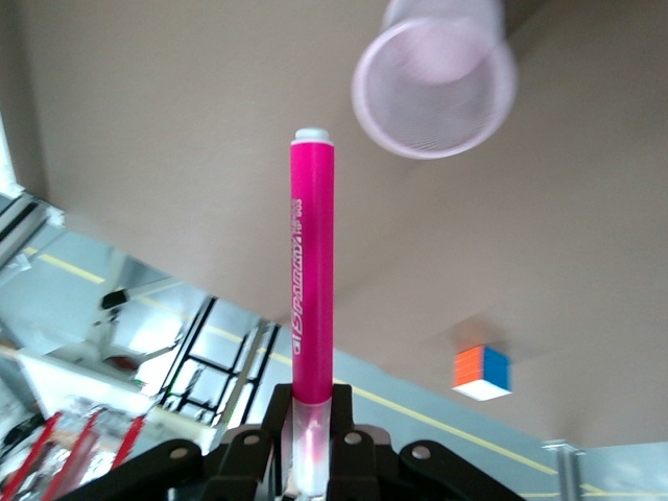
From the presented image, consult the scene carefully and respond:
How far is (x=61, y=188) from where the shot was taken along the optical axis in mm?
545

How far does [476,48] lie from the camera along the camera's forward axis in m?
0.29

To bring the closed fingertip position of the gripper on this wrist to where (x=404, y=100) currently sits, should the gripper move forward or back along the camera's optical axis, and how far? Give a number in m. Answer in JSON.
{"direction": "forward", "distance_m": 0.125}

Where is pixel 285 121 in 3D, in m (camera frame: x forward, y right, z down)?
(0.386, -0.050, -0.128)

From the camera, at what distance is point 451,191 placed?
41.2 centimetres

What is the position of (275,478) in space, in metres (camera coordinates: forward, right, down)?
(0.125, -0.019, 0.069)

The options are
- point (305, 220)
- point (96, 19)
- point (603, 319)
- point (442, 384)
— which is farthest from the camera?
point (442, 384)

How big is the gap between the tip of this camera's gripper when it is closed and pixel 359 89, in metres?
0.19

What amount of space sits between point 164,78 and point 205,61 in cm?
5.2

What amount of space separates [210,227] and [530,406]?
0.69 metres

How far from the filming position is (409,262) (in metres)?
0.52

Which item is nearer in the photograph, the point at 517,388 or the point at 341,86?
the point at 341,86

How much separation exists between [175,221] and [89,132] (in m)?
0.15

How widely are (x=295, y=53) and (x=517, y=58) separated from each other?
0.17m

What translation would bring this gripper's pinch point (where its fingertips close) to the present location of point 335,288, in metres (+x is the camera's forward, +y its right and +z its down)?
(0.436, 0.008, -0.013)

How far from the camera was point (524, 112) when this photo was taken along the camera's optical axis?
33.0 centimetres

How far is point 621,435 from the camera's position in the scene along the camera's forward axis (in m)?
0.81

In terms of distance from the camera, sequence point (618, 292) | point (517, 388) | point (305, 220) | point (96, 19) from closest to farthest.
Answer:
1. point (305, 220)
2. point (96, 19)
3. point (618, 292)
4. point (517, 388)

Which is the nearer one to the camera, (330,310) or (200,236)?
(330,310)

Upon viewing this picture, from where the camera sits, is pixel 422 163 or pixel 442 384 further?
pixel 442 384

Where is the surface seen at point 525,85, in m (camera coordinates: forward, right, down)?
(0.313, 0.147, -0.133)

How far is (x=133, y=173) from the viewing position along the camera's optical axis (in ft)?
1.61

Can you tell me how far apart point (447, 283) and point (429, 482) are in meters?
0.45

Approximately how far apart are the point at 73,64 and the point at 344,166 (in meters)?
0.28

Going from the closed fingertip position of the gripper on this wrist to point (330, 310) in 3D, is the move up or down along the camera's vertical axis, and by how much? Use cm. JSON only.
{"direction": "up", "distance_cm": 4.3}

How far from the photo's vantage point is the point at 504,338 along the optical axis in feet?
2.02

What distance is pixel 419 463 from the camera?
0.10 metres
